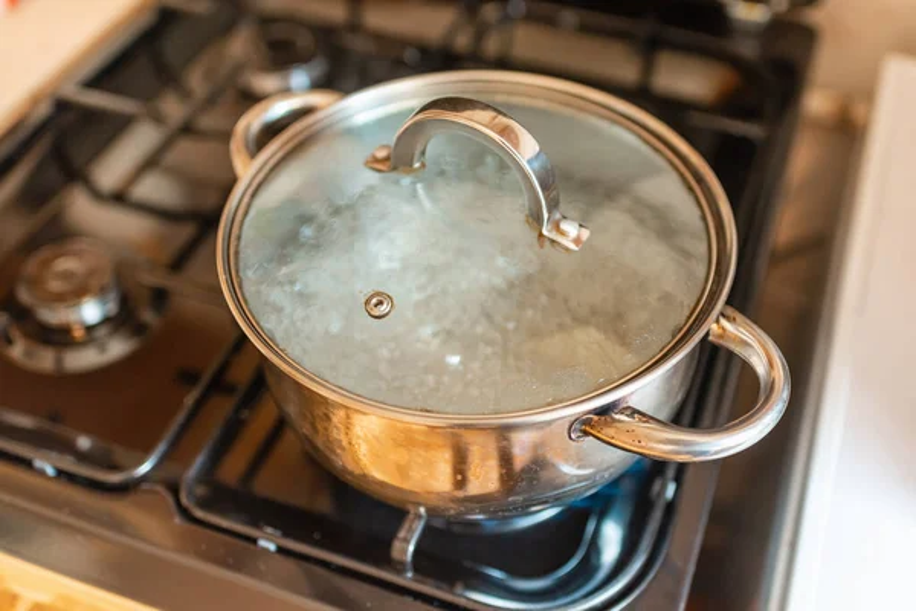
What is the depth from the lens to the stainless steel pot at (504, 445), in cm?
47.0
